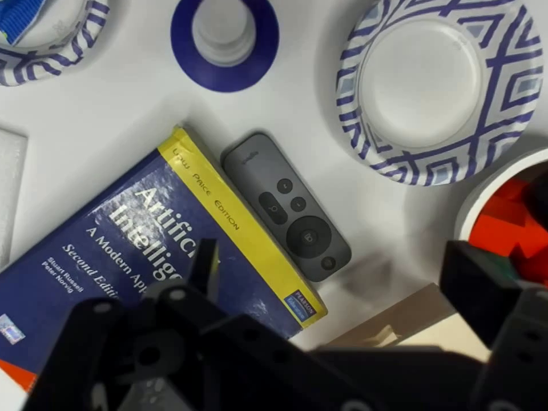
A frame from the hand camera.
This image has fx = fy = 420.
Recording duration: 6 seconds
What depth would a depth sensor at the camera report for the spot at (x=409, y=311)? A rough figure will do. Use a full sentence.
The camera sees the spot at (x=409, y=311) at a depth of 37 centimeters.
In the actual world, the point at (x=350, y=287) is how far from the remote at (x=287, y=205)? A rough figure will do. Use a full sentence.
The Euclidean distance from the point at (x=350, y=287) to the remote at (x=287, y=205) measures 10 centimeters.
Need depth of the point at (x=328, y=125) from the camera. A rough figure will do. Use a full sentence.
The z-distance from the camera to the point at (x=328, y=125) is 34 centimeters.
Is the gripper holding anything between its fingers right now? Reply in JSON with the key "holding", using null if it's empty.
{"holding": null}
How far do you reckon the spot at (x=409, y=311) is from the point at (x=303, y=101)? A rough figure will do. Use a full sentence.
The real-world distance between the spot at (x=409, y=311) and the point at (x=303, y=101) is approximately 20 centimeters.
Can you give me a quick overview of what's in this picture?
A black gripper is above a white table, seen from overhead. Several everyday things are spread out, including a blue and yellow textbook, a dark grey control with round buttons, patterned plates and a blue ring-shaped item. At the right edge is a white container with red things inside.
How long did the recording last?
6 seconds
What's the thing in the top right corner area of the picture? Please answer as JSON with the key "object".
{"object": "white plate with a blue geometric patterned rim"}
